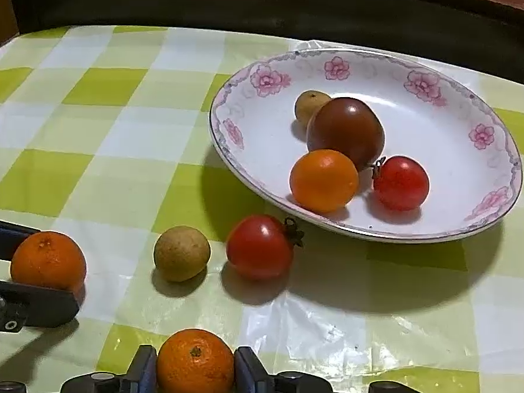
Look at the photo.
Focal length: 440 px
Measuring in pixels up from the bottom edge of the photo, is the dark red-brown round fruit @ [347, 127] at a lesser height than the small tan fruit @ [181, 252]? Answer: no
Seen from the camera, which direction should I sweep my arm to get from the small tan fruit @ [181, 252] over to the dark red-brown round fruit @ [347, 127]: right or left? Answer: right
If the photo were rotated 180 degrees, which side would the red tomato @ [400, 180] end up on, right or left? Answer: left
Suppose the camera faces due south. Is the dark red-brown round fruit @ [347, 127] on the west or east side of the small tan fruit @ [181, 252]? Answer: west
